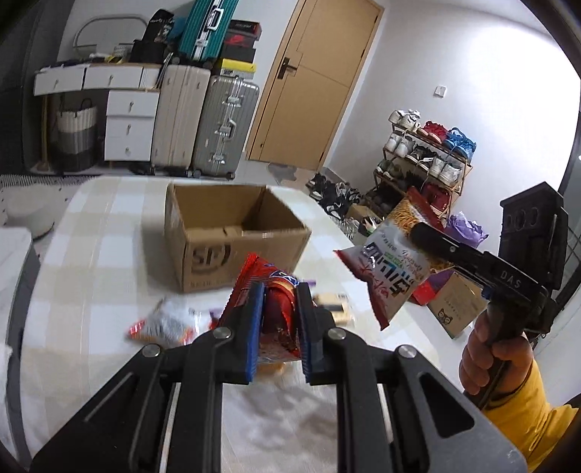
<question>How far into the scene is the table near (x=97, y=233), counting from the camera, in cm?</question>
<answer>33.4 centimeters</answer>
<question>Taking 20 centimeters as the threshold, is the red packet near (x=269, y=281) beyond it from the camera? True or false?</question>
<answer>False</answer>
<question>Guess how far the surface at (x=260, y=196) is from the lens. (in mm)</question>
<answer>493 millimeters</answer>
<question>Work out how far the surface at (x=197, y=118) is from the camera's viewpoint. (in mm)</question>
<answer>1326 millimeters</answer>
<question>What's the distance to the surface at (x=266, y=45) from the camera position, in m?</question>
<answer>1.560 meters</answer>
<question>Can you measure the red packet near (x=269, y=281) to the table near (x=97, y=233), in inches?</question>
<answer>16.4 inches</answer>
